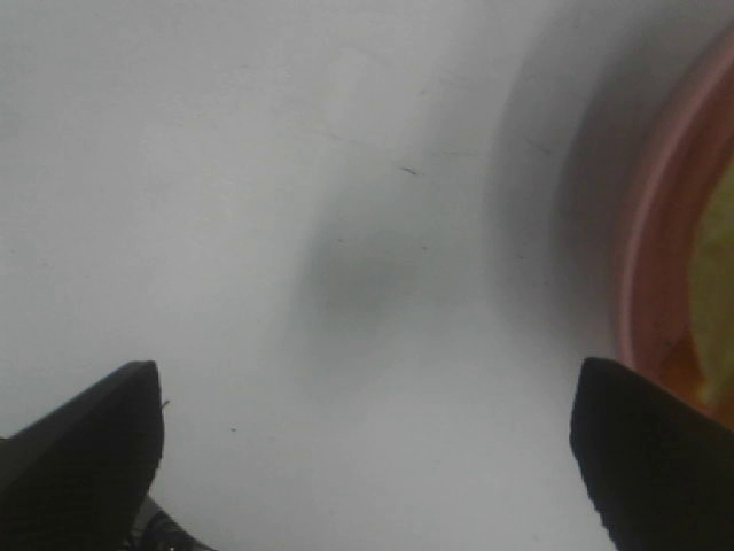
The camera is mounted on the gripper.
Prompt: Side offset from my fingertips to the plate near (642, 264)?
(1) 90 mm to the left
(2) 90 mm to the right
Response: (2) 90 mm to the right

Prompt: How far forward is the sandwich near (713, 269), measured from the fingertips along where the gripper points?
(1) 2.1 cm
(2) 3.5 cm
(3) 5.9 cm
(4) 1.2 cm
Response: (3) 5.9 cm

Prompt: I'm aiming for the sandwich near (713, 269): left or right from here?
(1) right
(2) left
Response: (1) right

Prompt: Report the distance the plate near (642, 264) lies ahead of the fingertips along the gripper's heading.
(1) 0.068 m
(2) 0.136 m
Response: (1) 0.068 m

